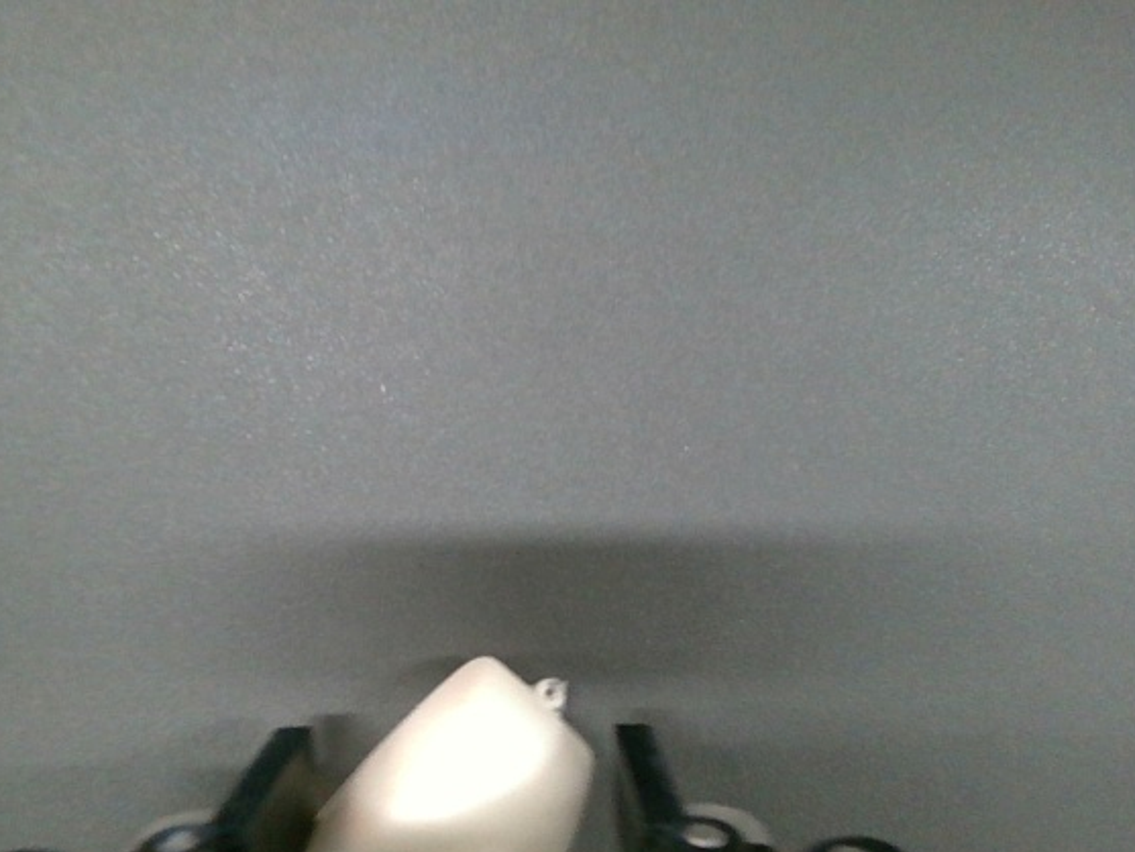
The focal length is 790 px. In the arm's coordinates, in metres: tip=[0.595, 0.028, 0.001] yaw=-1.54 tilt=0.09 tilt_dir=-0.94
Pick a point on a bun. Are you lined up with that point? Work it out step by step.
Bun: at (439, 826)
Where the gripper would land: (466, 796)
Offset right in the picture ~ -0.005 m
Offset up in the picture ~ 0.010 m (as if seen from straight overhead; perspective puts the point's pixel below the landing spot)
Picture right, in the arm's axes = (cos(yaw), sin(yaw)) = (cos(-1.54), sin(-1.54)) = (0.031, -1.000)
Picture up, in the arm's axes = (-sin(yaw), cos(yaw)) = (1.000, 0.031)
Move = offset right * picture right + offset up * picture up = -0.005 * (0.031, -1.000) + 0.010 * (1.000, 0.031) = (0.010, 0.005) m
Goal = tip + move = (0.595, 0.028) + (0.010, 0.005) = (0.605, 0.033) m
Length of the move = sqrt(0.010**2 + 0.005**2) = 0.011 m
Lined up (within 0.02 m)? 0.011 < 0.02, so yes
